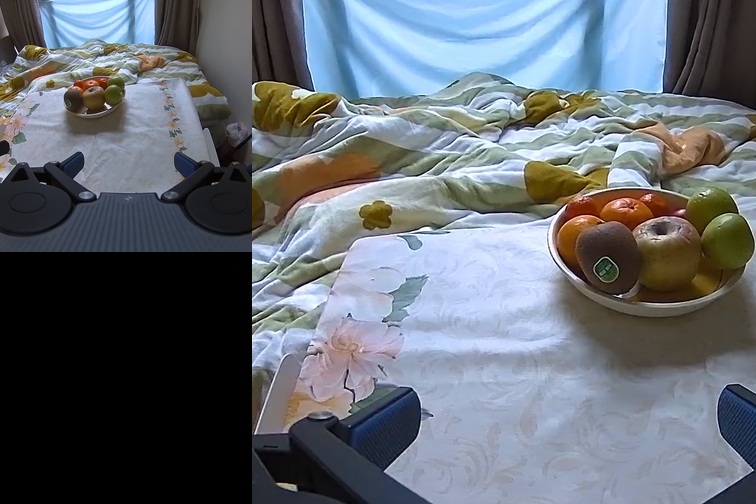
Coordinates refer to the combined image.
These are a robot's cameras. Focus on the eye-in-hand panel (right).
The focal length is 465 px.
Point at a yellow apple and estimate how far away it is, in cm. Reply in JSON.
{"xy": [666, 252], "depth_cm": 39.2}
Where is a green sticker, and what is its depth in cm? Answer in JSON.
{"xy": [606, 271], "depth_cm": 37.4}
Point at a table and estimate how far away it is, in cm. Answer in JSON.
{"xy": [538, 411], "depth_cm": 34.0}
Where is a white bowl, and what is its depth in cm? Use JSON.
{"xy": [619, 302], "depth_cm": 38.2}
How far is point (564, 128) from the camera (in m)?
1.145
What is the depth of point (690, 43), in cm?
136.8
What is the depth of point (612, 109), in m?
1.215
